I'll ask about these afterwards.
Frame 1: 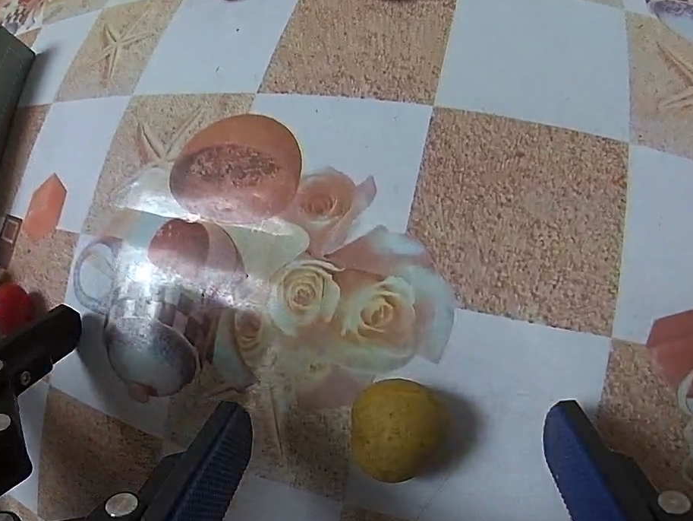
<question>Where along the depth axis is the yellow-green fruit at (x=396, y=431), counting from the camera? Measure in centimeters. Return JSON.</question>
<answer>{"value_cm": 10.8}</answer>
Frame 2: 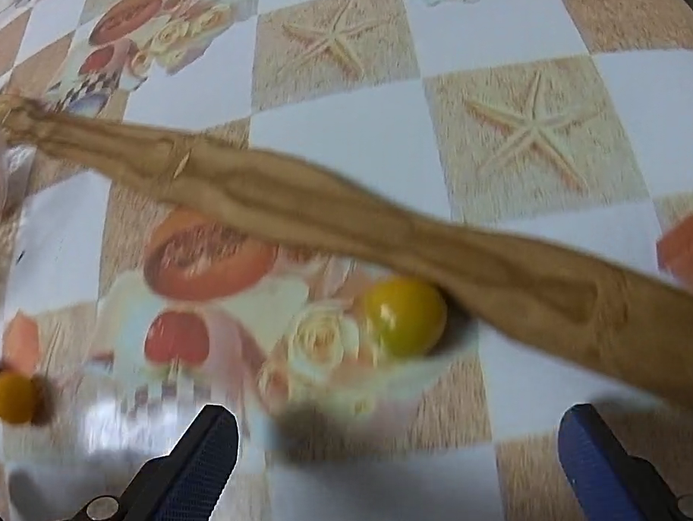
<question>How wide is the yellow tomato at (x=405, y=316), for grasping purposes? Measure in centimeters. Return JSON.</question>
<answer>{"value_cm": 2.0}</answer>
